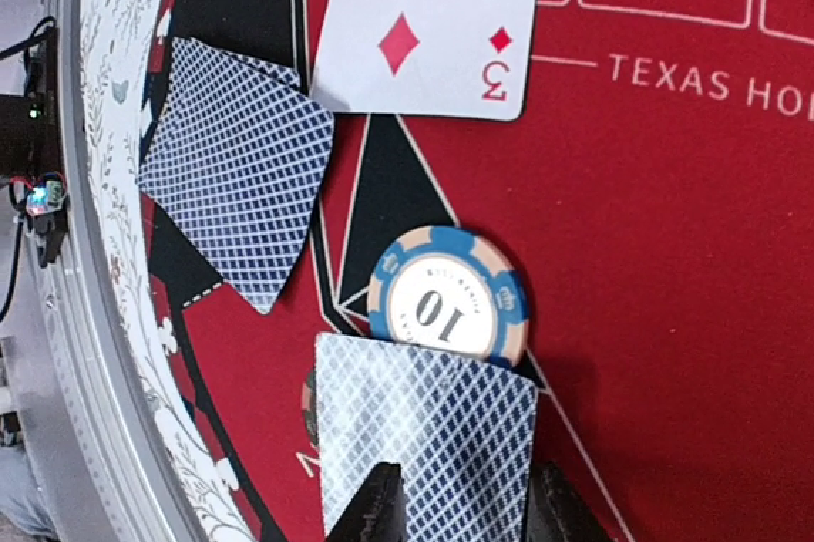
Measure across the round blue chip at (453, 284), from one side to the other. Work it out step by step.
Physical size ~ 2.7 cm
Opposite edges: (439, 348), (466, 230)
Apparent size = sqrt((466 - 439)**2 + (348 - 230)**2) = 121 px
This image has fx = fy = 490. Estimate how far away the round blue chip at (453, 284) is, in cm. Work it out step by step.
Depth = focal length * physical size / apparent size = 490 * 2.7 / 121 = 10.9 cm
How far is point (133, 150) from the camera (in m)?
0.188
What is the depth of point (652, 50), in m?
0.083
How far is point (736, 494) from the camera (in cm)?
7.6
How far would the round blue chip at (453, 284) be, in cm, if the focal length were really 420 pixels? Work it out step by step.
Depth = focal length * physical size / apparent size = 420 * 2.7 / 121 = 9.4 cm
